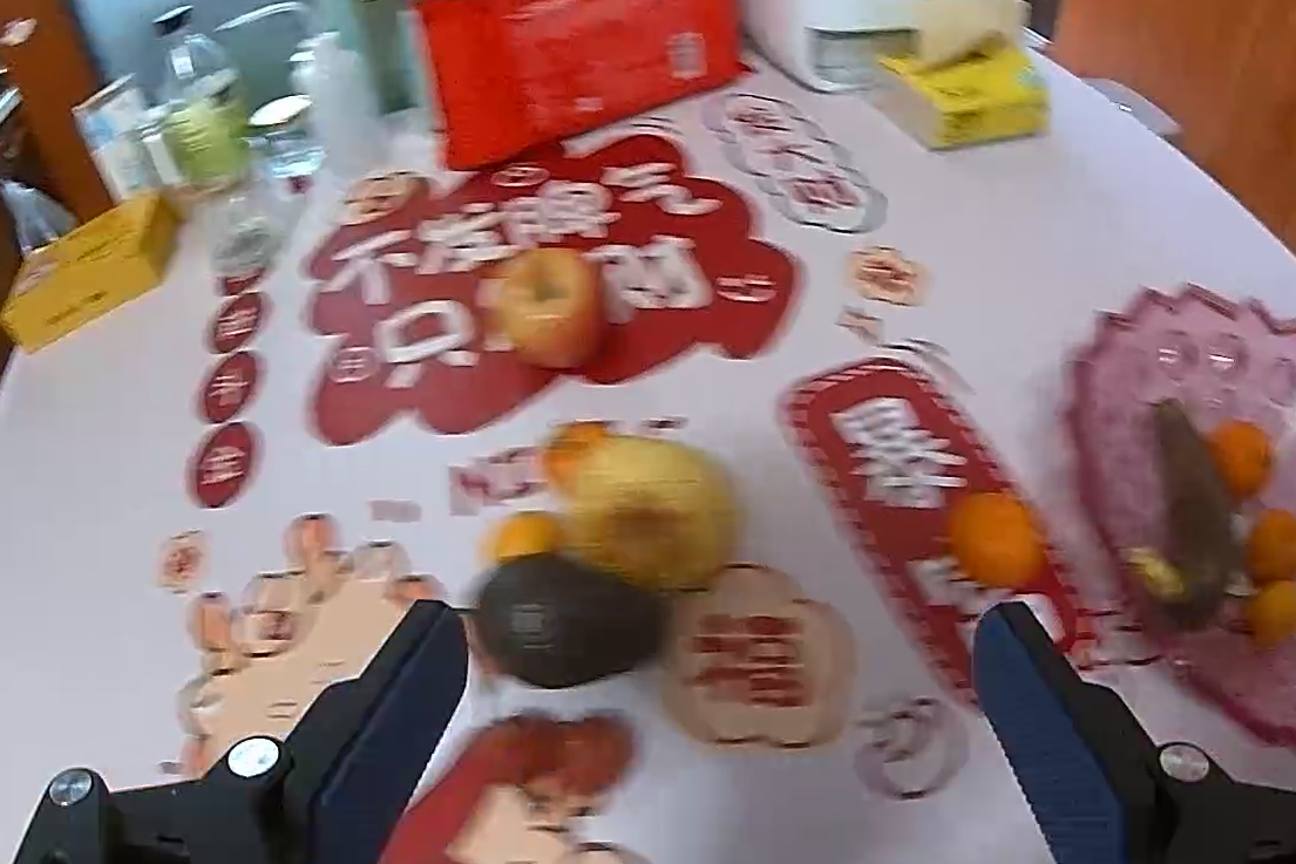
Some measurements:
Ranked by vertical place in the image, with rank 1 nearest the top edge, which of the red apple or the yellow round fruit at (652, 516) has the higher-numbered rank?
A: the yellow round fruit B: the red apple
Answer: A
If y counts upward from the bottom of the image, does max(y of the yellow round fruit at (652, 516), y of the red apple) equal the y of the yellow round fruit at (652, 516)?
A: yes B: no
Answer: B
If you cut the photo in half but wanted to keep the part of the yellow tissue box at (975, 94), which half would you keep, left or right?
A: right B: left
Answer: A
